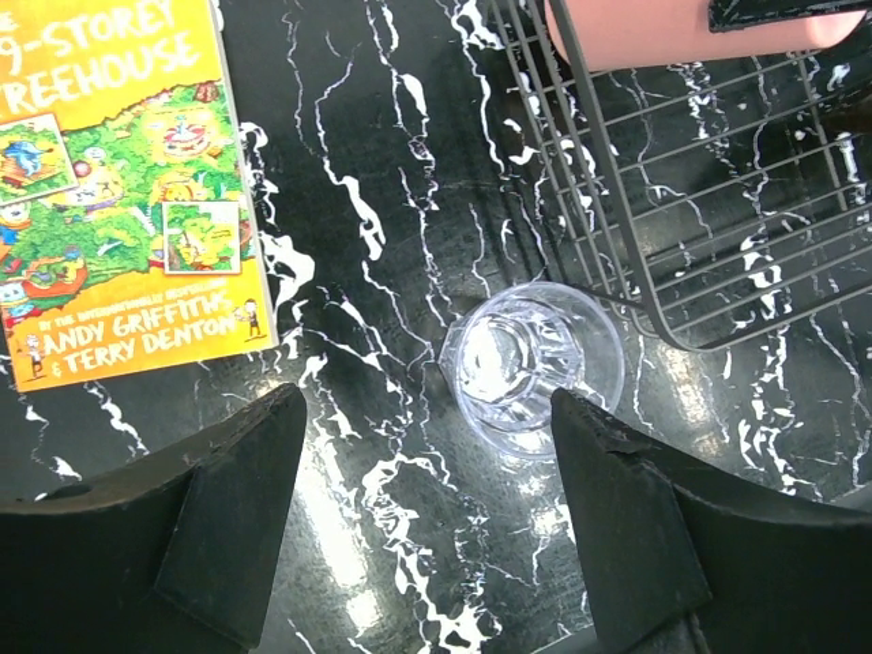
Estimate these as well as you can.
When passing the pink cup over to the orange-green booklet, does the object travel rightward in the photo?
Answer:
no
Suppose this picture is shown in a mirrored, selfie-style preview. Does the orange-green booklet appear on the right or left side of the pink cup?
Answer:
right
Viewed upside down, would the pink cup look higher in the photo than the orange-green booklet?
Answer:
no
